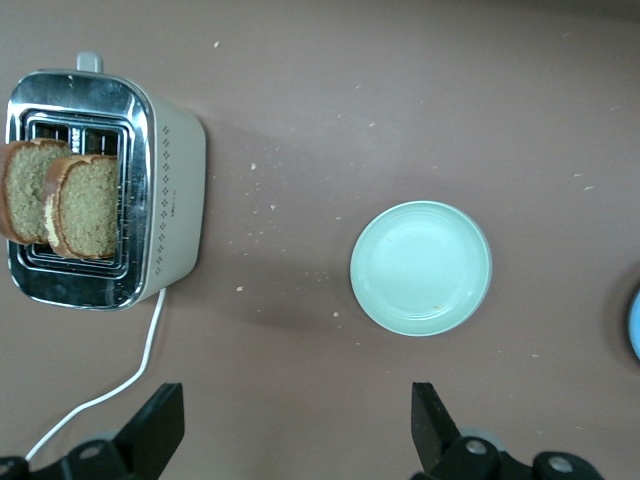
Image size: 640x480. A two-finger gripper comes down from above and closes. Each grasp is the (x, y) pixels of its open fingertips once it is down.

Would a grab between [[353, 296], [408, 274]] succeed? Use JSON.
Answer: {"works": true}

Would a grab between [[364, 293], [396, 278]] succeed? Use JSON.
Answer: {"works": false, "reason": "too_narrow"}

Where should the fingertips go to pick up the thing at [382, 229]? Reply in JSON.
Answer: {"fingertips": [[355, 235], [406, 261]]}

